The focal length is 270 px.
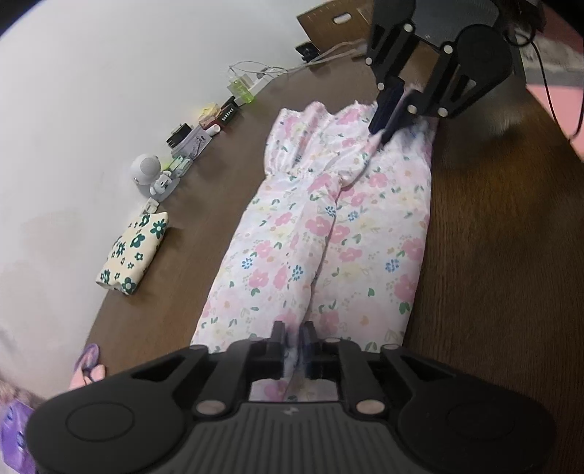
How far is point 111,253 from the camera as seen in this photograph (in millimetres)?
439

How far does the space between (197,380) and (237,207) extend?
0.933 feet

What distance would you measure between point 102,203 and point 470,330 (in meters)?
0.727

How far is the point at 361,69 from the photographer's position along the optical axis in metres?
0.412

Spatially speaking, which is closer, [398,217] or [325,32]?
[398,217]

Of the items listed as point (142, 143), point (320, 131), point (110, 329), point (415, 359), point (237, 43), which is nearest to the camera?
point (415, 359)

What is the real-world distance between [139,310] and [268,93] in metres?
0.670

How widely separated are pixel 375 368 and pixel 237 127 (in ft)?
2.177

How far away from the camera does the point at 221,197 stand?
389mm

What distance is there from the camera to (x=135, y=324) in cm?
33.8

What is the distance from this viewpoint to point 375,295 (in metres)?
0.151

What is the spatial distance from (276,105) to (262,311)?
20.73 inches

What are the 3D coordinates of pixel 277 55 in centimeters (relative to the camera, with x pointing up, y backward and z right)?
(101.2, -103.5, -6.9)

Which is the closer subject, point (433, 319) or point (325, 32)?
point (433, 319)

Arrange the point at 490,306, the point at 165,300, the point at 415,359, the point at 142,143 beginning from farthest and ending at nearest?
the point at 142,143 > the point at 165,300 > the point at 490,306 > the point at 415,359

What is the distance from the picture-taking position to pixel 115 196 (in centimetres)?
56.8

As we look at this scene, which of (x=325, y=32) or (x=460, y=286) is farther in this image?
(x=325, y=32)

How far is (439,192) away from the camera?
0.173 metres

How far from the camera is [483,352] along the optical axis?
10.5 centimetres

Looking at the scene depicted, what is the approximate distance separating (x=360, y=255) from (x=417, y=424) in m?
0.131

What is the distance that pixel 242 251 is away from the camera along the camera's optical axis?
233 millimetres

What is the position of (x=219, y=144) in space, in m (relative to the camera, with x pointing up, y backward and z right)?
(0.296, -0.612, -0.180)

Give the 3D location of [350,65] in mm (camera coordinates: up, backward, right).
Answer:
(433, -466, 128)
